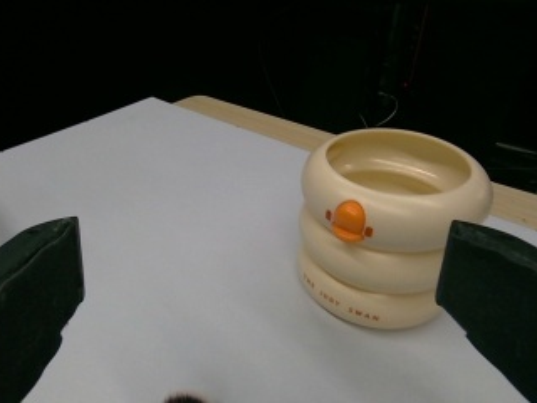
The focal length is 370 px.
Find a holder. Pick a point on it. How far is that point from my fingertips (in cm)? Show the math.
Where the fingertips would meet: at (251, 222), depth ≈ 11.2 cm
Holder: at (395, 227), depth ≈ 18.1 cm
Forward = object depth - fingertip depth = 18.1 - 11.2 = 6.9 cm
Right of the fingertips ≈ 7.7 cm
Down from the fingertips ≈ 0.7 cm
Distance = sqrt(forward^2 + right^2 + down^2) = sqrt(6.9^2 + 7.7^2 + 0.7^2) = 10.4 cm
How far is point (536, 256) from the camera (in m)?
0.066
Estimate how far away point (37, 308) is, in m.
0.063
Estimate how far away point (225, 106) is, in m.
0.619
